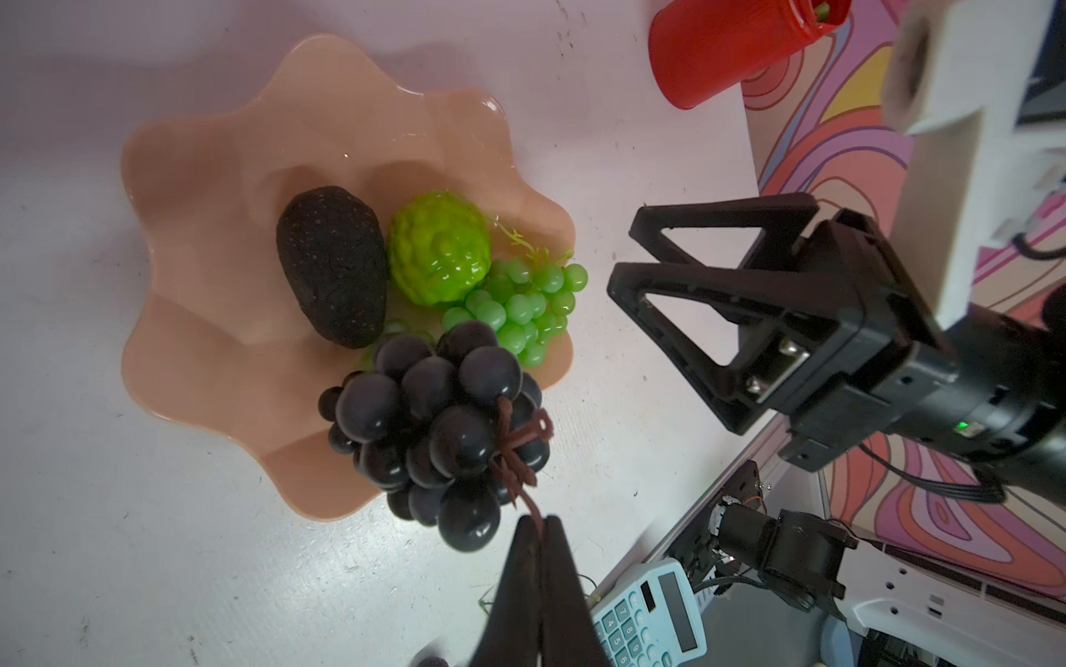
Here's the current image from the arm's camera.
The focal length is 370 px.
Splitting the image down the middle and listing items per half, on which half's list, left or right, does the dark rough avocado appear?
Left.
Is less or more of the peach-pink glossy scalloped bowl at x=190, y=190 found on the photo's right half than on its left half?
Less.
